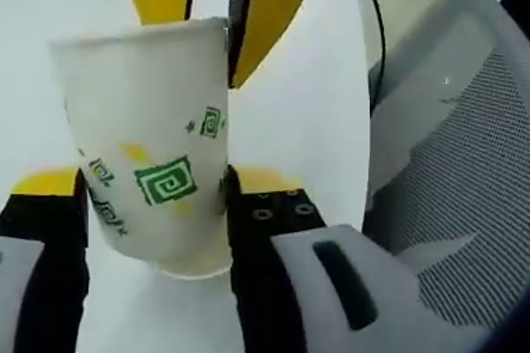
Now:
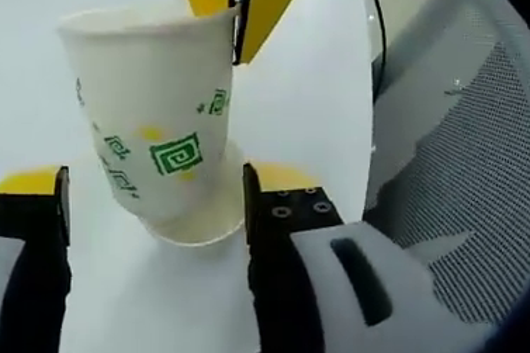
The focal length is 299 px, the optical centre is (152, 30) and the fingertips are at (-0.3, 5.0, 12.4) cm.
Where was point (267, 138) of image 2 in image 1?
[262, 145]
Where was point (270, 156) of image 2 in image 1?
[257, 161]
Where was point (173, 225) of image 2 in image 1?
[168, 261]
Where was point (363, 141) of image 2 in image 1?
[361, 152]
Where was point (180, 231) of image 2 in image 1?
[176, 266]
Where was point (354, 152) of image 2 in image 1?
[353, 162]
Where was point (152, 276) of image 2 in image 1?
[150, 309]
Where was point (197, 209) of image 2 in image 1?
[194, 246]
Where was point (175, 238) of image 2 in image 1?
[171, 270]
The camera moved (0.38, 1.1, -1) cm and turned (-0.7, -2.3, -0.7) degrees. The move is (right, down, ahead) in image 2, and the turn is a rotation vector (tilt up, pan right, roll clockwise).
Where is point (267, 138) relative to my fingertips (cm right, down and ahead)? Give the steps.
Same point in image 1: (262, 145)
Lens distortion: too large to triangulate
Estimated depth ≈ 27.9 cm
Right of the camera ≈ 12.0 cm
Down from the camera ≈ 11.2 cm
From the fingertips = (right, down, depth) - fingertips = (12.0, 11.2, 27.9) - (-0.3, 5.0, 12.4) = (12.3, 6.2, 15.5) cm
Would the fingertips close on that exact spot? no
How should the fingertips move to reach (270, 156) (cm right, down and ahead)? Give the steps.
Same point in image 1: (257, 161)
Lens distortion: too large to triangulate
Estimated depth ≈ 26.2 cm
Right of the camera ≈ 11.8 cm
Down from the camera ≈ 12.6 cm
From the fingertips = (right, down, depth) - fingertips = (11.8, 12.6, 26.2) - (-0.3, 5.0, 12.4) = (12.1, 7.6, 13.8) cm
Would the fingertips close on that exact spot? no
